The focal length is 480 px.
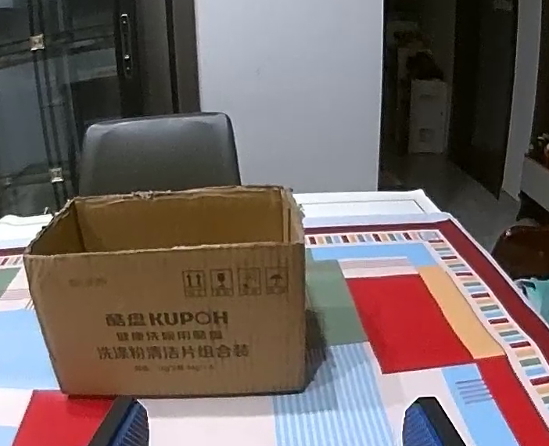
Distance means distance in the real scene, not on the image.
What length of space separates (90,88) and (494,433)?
163.6 centimetres

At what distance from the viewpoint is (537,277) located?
0.852 metres

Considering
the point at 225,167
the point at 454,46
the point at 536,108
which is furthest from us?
the point at 454,46

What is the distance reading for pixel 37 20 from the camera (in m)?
1.465

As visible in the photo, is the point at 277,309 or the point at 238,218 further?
the point at 238,218

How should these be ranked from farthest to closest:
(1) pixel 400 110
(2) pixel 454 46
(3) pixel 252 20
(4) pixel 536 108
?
(1) pixel 400 110 > (2) pixel 454 46 > (4) pixel 536 108 > (3) pixel 252 20

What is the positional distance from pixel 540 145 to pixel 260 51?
5.574 ft

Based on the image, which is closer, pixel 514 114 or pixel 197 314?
pixel 197 314

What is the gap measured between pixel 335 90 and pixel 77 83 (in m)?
0.901

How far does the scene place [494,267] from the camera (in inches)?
24.41

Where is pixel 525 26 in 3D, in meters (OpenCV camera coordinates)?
(1.413, -1.158, 2.330)

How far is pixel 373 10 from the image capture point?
4.685 feet

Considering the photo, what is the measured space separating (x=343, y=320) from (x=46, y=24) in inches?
60.35

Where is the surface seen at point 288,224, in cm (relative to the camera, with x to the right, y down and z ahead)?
(1.4, 0.1, 46.0)

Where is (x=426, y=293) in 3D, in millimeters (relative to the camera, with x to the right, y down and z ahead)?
(188, 85, 570)

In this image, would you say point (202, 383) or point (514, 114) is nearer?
point (202, 383)

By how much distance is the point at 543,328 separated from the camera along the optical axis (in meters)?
0.487

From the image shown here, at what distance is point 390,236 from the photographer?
724mm

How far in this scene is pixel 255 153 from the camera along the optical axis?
1.602 metres

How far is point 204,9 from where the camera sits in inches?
55.11

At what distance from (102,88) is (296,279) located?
1.473 m

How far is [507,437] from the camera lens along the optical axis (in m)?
0.355

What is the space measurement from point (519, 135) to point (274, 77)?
1.778 meters
